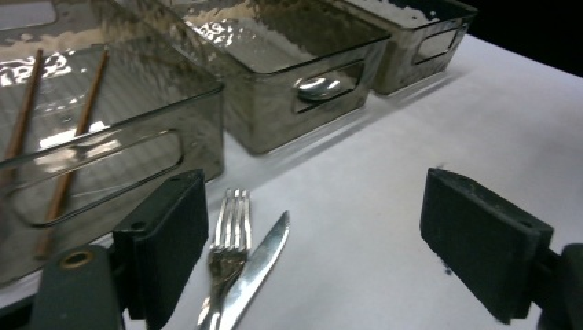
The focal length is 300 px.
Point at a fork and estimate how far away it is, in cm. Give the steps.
Location: (231, 242)
Endpoints: (209, 256), (244, 265)
Span in pixels = sqrt((244 - 209)^2 + (265 - 256)^2) = 36 px
True span ≈ 2.2 cm
Depth = focal length * true span / span in pixels = 300 * 2.2 / 36 = 18.3 cm
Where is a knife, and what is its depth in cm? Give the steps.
Location: (260, 264)
Endpoints: (244, 265), (264, 277)
Span in pixels = sqrt((264 - 244)^2 + (277 - 265)^2) = 23 px
True span ≈ 1.4 cm
Depth = focal length * true span / span in pixels = 300 * 1.4 / 23 = 18.3 cm
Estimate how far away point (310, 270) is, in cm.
18.6
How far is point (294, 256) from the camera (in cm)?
19.1
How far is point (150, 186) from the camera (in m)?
0.183
